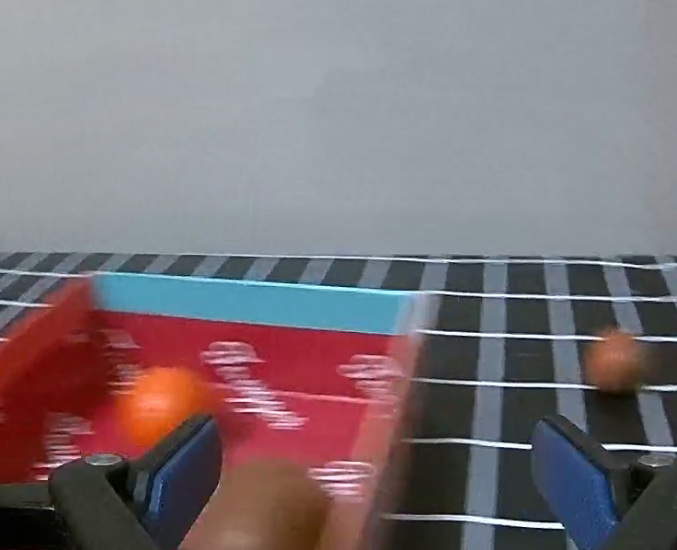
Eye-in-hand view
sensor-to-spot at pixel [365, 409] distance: 30.9cm
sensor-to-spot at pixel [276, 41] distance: 46.7cm
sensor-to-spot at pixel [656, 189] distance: 44.4cm
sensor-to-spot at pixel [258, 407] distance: 31.6cm
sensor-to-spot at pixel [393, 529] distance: 24.5cm
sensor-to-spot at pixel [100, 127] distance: 52.4cm
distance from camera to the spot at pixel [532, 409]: 30.4cm
